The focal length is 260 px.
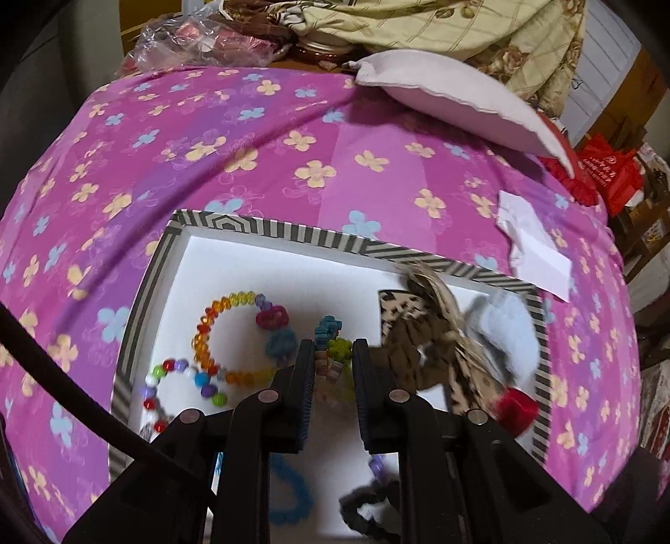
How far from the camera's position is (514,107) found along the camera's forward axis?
0.26 meters

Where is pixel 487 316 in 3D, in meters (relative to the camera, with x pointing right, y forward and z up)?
(0.120, 0.178, -0.029)

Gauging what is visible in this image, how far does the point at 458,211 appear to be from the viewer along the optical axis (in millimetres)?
271

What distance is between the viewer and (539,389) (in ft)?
0.54

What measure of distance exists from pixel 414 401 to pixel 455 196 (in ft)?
0.93

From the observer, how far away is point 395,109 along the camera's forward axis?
1.135 ft

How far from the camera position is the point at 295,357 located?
17.1 centimetres

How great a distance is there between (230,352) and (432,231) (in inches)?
8.54

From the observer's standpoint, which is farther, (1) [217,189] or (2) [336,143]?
(2) [336,143]

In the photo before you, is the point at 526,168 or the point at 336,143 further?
the point at 526,168

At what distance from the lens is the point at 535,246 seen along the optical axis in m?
0.25

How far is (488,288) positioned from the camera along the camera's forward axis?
209 mm

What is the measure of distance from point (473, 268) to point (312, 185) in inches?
6.65

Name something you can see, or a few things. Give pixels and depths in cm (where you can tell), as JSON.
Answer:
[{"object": "orange bead bracelet", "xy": [226, 322]}, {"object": "blue-and-green bead bracelet", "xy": [335, 347]}, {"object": "pillow", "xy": [452, 96], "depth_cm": 24.0}]

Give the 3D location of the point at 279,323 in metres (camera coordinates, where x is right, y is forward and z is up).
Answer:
(-0.040, 0.176, -0.030)

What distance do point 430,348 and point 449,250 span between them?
0.378 ft

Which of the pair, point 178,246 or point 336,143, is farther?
point 336,143

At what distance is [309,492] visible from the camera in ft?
0.43
